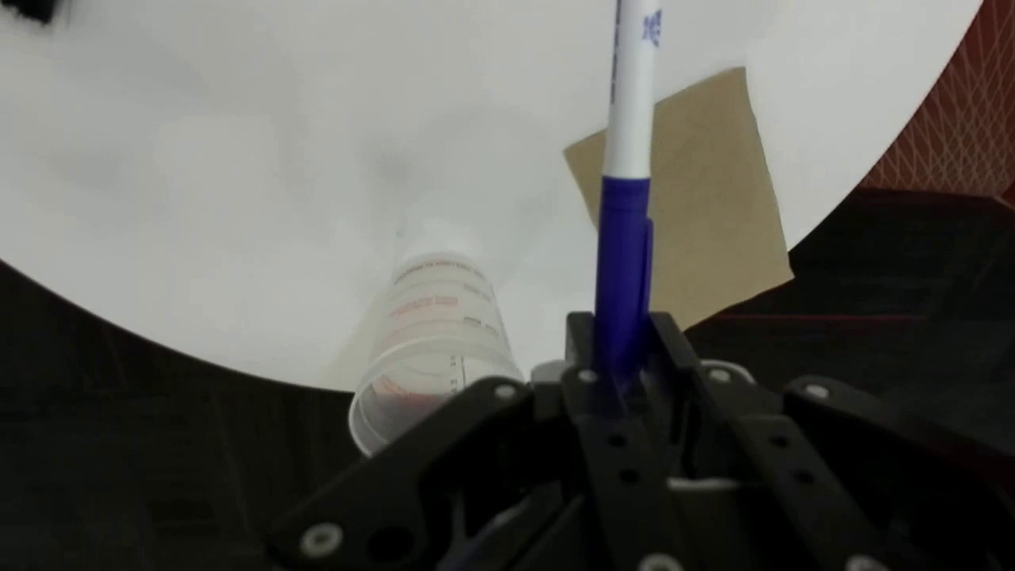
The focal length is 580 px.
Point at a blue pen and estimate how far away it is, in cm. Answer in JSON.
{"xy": [625, 224], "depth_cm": 14.2}
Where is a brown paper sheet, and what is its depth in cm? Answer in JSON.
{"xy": [720, 260], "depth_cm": 39.6}
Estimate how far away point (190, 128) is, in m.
0.30
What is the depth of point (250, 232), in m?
0.34
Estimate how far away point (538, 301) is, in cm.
39.6
